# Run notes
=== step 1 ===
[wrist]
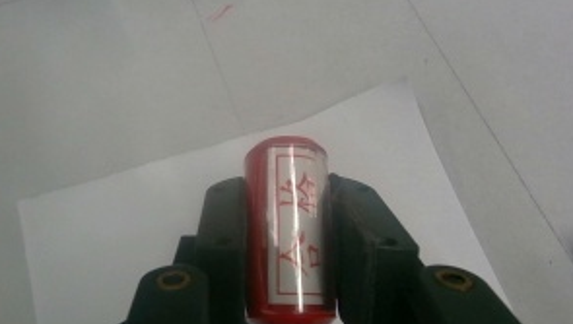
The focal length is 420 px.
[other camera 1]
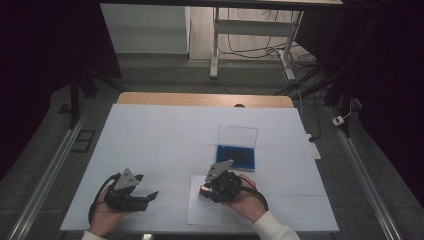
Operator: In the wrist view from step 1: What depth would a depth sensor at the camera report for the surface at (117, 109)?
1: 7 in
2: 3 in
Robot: 1
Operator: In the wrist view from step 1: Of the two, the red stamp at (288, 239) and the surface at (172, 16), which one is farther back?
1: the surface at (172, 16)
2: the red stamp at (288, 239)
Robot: 1
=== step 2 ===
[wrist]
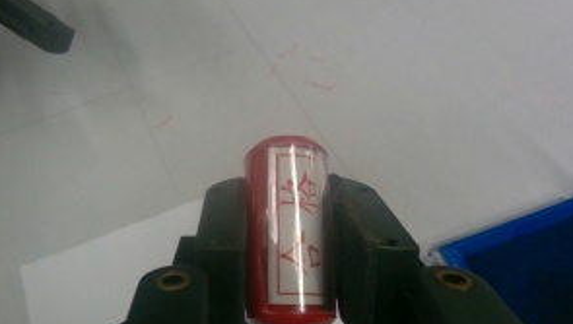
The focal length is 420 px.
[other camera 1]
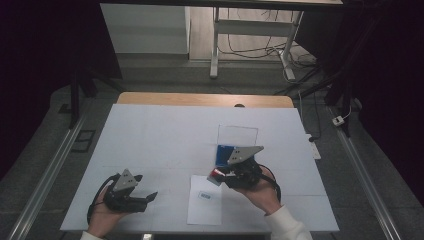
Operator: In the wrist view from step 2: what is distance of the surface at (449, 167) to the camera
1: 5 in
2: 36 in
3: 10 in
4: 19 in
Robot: 3
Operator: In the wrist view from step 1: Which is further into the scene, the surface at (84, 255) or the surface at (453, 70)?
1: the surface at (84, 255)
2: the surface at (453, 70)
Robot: 2
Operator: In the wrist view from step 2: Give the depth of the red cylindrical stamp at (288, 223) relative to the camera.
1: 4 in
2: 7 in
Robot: 1
